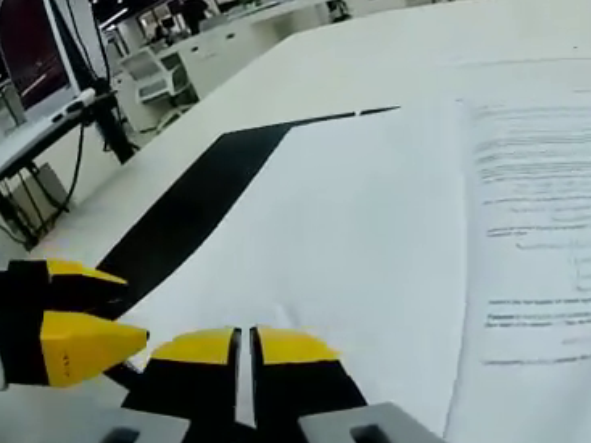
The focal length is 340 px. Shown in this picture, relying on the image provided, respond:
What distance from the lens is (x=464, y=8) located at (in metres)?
0.640

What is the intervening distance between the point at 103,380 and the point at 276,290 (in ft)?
0.404

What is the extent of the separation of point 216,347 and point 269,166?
0.238 m

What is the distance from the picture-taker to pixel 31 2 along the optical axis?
280 millimetres

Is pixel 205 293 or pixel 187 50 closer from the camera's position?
pixel 205 293

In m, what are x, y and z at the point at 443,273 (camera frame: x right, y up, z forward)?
(0.074, -0.027, 0.156)

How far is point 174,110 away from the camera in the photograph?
118.88 inches

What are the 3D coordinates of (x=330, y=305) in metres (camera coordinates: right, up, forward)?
(0.019, -0.042, 0.169)

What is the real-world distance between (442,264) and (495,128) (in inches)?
5.43

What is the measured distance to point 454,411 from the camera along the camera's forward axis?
0.104 metres

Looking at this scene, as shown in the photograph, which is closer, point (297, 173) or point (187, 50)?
point (297, 173)

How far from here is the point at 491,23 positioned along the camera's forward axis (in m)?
0.483

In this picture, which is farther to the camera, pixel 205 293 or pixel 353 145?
pixel 353 145

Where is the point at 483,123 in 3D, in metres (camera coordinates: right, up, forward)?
(0.155, 0.072, 0.236)

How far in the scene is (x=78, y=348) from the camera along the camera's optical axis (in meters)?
0.107

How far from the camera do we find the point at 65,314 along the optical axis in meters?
0.113

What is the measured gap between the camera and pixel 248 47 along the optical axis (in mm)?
2281

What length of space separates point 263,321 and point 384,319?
0.208 feet

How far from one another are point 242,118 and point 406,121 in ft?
0.835

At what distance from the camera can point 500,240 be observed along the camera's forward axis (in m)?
0.154

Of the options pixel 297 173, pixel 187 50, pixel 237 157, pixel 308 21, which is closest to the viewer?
pixel 297 173

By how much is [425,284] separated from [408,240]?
1.30 inches

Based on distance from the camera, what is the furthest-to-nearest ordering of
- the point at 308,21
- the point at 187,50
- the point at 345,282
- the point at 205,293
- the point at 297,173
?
the point at 308,21 > the point at 187,50 > the point at 297,173 > the point at 205,293 > the point at 345,282
